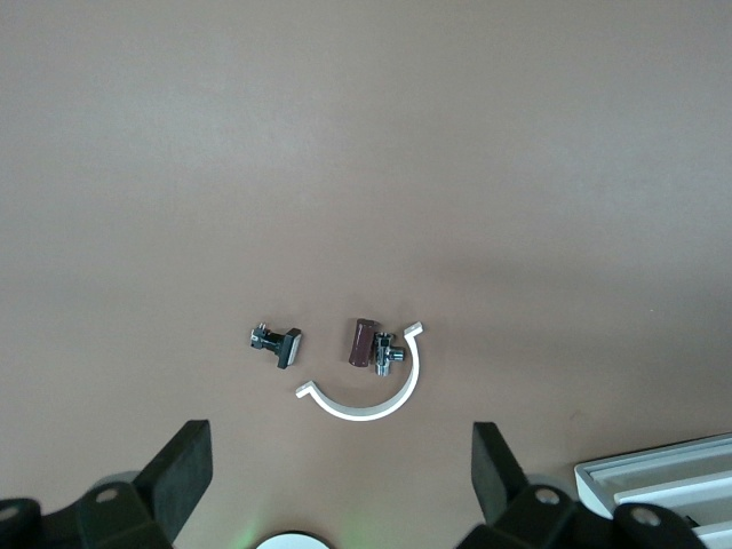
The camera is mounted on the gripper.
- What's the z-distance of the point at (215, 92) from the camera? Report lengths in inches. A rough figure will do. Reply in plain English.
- From where the picture was taken, the point at (215, 92) is about 22 in away.
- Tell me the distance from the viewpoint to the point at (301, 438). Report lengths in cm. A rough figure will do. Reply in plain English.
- Seen from the camera, the point at (301, 438) lies at a depth of 65 cm.
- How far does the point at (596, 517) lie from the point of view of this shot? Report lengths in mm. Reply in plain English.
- From where the picture was taken, the point at (596, 517) is about 107 mm away.
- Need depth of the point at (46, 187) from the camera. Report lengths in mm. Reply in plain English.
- The point at (46, 187) is at a depth of 575 mm.
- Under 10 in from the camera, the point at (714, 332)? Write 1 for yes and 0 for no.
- 0
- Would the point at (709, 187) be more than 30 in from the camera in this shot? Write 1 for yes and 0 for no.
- 0
